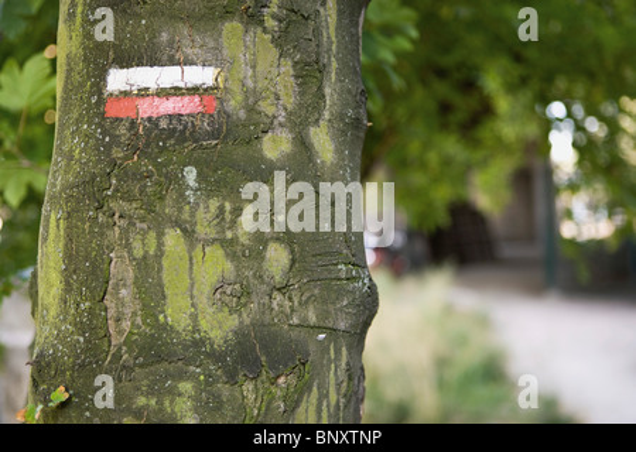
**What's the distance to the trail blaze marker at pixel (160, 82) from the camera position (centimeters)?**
89.0 centimeters

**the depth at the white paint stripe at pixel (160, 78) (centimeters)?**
89.0 centimeters

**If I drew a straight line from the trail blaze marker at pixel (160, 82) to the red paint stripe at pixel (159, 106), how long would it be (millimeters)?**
22 millimeters

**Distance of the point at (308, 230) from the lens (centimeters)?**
89.8 centimeters

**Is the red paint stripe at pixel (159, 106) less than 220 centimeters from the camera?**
yep

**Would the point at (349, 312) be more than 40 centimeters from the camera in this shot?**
yep

